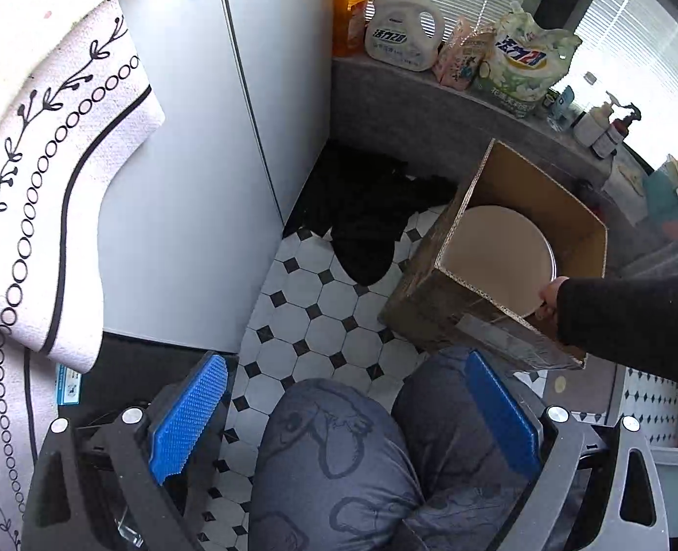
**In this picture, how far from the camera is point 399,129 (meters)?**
Depth: 0.73 m.

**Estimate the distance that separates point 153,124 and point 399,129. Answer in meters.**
0.68 m or so.

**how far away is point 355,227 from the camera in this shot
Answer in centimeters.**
Approximately 83 cm.

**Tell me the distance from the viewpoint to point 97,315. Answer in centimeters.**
13 cm, roughly.

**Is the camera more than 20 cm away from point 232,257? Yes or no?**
Yes

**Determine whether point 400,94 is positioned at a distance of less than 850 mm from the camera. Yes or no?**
Yes

